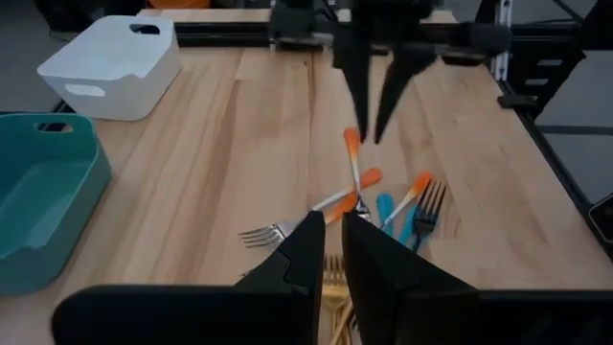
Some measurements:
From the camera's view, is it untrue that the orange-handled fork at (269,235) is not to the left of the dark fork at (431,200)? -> Yes
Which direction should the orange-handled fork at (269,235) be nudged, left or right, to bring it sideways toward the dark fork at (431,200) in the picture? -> Right
